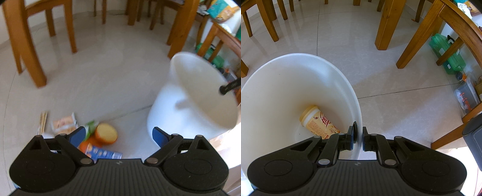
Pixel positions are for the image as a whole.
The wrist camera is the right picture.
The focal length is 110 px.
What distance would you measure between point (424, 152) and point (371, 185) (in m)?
0.043

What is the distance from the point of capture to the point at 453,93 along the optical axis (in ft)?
2.058

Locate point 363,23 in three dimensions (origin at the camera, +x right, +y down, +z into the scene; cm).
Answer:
(0.0, -59.5, 64.2)

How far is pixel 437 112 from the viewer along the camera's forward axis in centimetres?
51.6

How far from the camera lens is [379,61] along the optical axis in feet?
1.737

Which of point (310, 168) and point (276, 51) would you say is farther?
point (276, 51)

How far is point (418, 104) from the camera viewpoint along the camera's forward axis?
496 mm

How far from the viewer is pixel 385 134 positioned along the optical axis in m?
0.410

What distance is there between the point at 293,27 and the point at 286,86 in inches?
27.19

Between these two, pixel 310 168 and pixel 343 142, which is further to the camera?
pixel 343 142

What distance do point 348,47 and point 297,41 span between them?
0.308 meters

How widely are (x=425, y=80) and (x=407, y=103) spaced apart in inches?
8.98

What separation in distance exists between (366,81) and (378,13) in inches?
32.99

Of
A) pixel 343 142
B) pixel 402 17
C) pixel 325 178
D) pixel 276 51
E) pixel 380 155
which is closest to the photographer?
pixel 325 178

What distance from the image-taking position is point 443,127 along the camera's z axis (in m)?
0.495

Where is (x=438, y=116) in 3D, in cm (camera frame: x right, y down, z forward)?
(41.6, 6.1, 50.8)

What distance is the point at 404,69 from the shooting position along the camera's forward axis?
55.1 cm

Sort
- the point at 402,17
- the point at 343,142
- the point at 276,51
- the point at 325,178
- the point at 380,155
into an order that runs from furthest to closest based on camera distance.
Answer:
the point at 402,17, the point at 276,51, the point at 343,142, the point at 380,155, the point at 325,178

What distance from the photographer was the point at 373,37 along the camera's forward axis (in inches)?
23.26

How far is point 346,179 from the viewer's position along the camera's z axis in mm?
45

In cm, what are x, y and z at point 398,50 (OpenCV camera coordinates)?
(21.5, -33.4, 59.7)

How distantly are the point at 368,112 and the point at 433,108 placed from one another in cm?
37.7

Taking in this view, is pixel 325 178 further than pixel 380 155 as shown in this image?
No
